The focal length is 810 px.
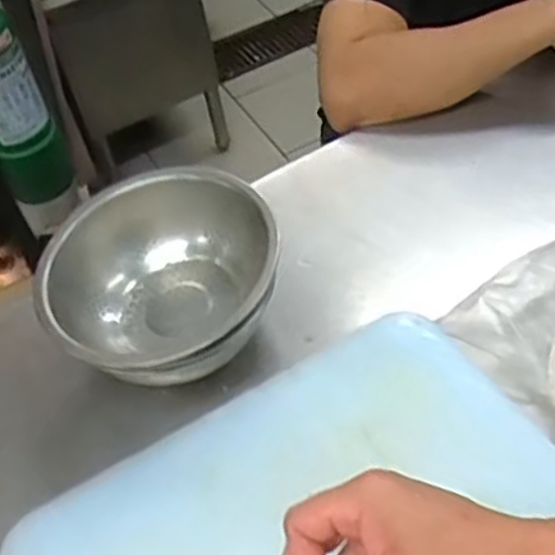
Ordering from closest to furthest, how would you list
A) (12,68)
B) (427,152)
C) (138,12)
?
(427,152) < (12,68) < (138,12)

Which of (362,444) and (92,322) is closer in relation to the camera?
(362,444)

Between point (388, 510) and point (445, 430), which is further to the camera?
point (445, 430)

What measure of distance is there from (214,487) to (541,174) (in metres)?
0.47

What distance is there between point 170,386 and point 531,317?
308 millimetres

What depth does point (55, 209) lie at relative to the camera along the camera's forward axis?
182.8 centimetres

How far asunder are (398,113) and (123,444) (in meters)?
0.47

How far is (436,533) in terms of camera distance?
0.37m

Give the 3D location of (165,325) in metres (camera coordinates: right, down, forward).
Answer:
(-0.099, 0.042, 0.722)

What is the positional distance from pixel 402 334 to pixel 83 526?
0.951ft

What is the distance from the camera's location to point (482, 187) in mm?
835

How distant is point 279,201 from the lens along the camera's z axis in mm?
808

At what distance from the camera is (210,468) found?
0.63m

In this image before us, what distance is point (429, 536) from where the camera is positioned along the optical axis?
368 mm

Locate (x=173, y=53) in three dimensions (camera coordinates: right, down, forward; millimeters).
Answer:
(-244, -527, 1900)

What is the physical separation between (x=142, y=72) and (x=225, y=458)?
1.45 meters

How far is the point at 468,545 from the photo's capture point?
36.3 centimetres

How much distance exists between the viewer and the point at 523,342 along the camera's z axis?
2.189ft

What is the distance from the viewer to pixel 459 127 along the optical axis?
2.951ft

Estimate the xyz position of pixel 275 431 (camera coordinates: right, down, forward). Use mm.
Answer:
(-1, 121, 639)

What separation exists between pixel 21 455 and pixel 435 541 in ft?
1.42

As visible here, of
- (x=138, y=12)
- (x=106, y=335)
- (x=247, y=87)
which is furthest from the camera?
(x=247, y=87)

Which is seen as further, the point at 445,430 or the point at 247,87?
the point at 247,87
